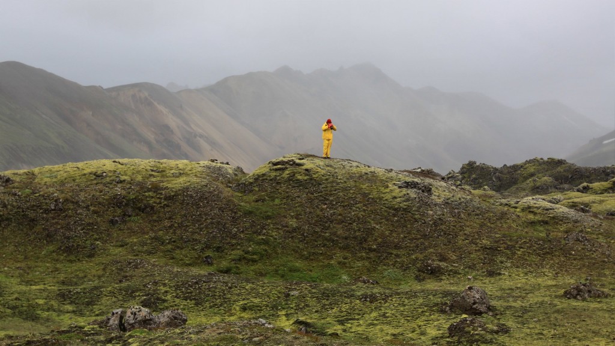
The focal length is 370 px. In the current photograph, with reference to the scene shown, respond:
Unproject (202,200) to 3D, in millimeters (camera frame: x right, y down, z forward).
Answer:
(-13048, 3402, 45938)

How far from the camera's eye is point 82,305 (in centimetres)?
2553

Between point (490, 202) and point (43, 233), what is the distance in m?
54.6

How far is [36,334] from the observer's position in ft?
62.8

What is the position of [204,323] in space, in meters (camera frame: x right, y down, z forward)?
(-6.04, 8.82, 21.64)

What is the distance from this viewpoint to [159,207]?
145 feet

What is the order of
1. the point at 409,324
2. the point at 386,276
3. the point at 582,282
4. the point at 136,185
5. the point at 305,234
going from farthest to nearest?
1. the point at 136,185
2. the point at 305,234
3. the point at 386,276
4. the point at 582,282
5. the point at 409,324

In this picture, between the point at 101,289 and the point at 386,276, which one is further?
the point at 386,276

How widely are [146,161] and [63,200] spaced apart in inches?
692

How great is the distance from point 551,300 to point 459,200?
83.6 feet

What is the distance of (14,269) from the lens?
102 ft

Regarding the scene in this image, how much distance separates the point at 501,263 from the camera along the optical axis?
34.1 meters

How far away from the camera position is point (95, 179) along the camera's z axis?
48.8 m

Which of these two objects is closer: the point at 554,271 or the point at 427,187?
the point at 554,271

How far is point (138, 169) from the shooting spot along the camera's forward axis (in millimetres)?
54281

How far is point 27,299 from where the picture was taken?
25578 millimetres

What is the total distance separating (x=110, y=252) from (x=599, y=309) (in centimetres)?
3869

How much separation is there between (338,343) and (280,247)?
71.1ft

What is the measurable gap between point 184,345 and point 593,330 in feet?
63.2

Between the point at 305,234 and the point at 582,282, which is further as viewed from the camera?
the point at 305,234

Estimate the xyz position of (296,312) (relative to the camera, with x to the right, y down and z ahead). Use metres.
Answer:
(-0.69, 9.08, 24.09)

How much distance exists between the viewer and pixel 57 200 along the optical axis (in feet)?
137

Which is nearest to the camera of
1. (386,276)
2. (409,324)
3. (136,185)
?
(409,324)
